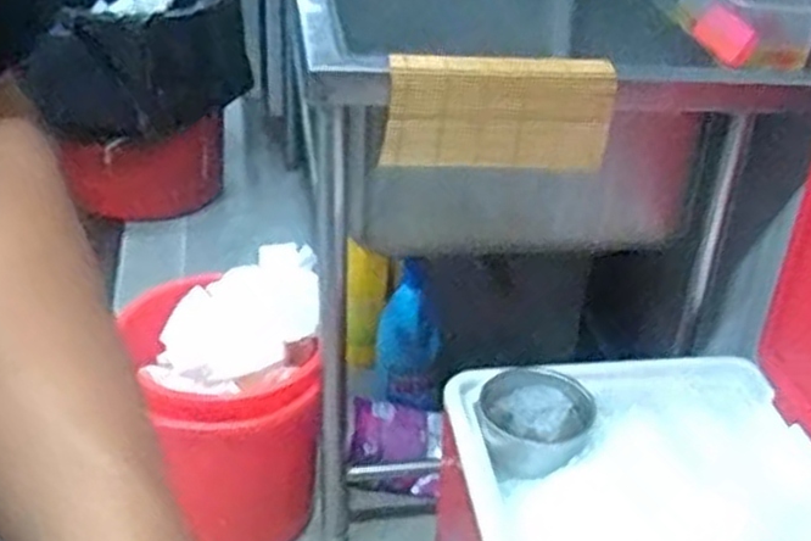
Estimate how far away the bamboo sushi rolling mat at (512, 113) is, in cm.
110.7
